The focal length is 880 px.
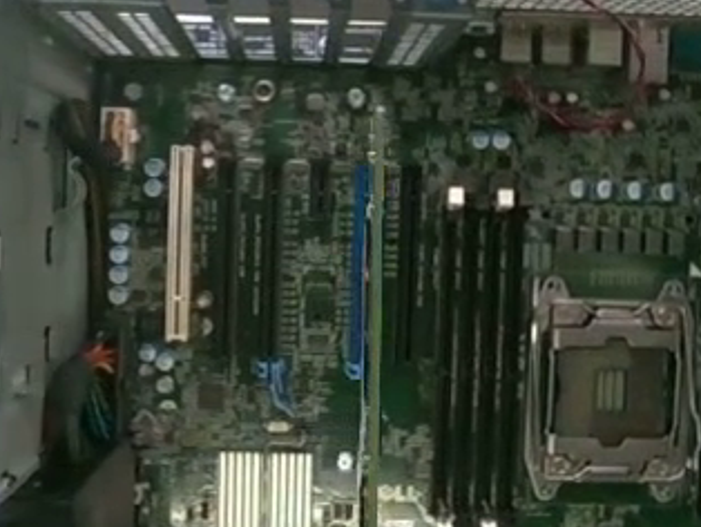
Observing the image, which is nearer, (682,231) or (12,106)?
(12,106)

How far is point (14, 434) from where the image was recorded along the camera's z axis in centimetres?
29.9

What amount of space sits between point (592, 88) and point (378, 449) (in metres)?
0.191

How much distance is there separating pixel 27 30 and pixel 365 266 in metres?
0.174

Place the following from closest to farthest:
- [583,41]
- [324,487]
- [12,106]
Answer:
[12,106]
[583,41]
[324,487]

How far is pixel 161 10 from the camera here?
0.296 meters

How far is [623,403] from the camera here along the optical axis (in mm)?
406

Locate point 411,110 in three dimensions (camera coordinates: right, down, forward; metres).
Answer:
(0.028, -0.069, 0.398)

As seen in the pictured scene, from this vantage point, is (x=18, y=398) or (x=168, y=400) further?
(x=168, y=400)

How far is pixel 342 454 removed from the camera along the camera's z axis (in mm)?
402

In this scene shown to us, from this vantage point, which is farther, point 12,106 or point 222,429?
point 222,429

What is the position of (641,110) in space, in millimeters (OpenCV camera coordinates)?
(133, -70, 403)

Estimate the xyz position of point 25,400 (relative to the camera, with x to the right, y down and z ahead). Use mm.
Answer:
(-116, 49, 310)

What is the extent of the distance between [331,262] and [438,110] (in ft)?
0.276

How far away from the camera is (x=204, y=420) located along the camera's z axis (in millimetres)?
399

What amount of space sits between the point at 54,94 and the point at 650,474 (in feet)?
1.004

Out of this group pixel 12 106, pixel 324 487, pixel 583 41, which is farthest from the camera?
pixel 324 487

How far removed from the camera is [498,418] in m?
0.405

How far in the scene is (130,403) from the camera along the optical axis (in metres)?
0.392

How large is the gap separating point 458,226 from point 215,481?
158mm

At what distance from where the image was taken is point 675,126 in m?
0.404

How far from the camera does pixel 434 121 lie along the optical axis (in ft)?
1.309

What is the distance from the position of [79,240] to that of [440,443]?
0.185 meters
